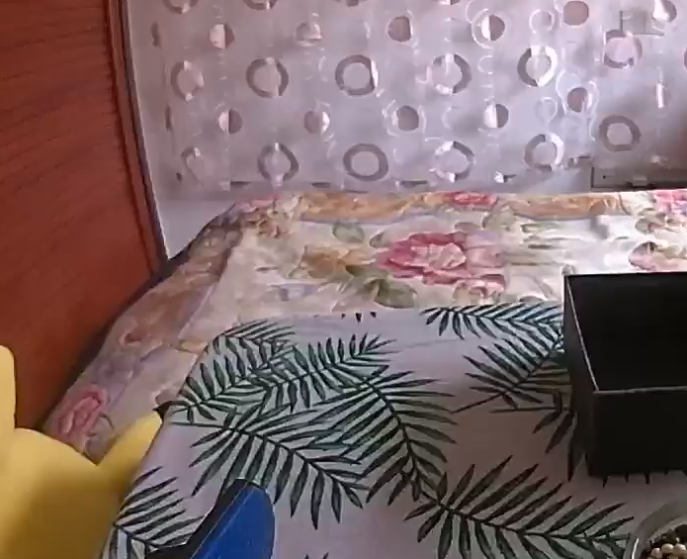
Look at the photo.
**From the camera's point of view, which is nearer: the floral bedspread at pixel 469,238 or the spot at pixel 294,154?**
the floral bedspread at pixel 469,238

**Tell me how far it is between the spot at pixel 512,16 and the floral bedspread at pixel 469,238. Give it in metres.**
1.05 m

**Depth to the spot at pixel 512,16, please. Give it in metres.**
1.90 m

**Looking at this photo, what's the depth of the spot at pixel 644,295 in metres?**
0.35 m

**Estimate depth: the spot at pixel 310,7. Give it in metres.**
1.99 m

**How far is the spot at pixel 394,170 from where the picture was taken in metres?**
2.20 m

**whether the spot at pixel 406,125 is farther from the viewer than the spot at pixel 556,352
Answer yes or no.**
yes

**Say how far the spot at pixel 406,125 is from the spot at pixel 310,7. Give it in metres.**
0.55 m

